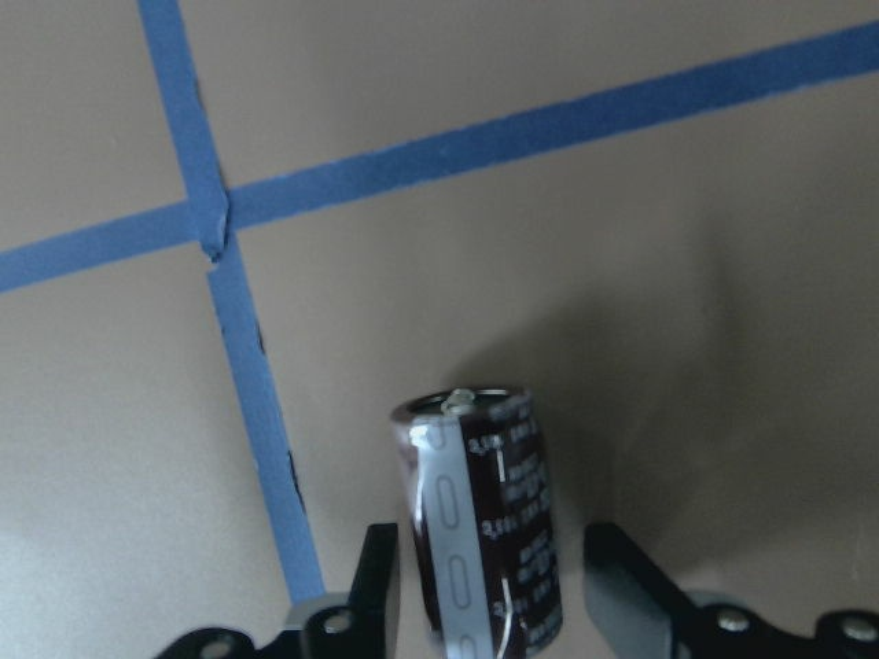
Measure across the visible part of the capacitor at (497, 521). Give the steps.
Physical span ~ 2.8 cm
Edges: (415, 536), (550, 512)
Span in pixels = sqrt((550 - 415)**2 + (536 - 512)**2) = 137 px
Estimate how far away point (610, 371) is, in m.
0.14
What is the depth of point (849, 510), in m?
0.14
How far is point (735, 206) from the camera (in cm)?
13.5
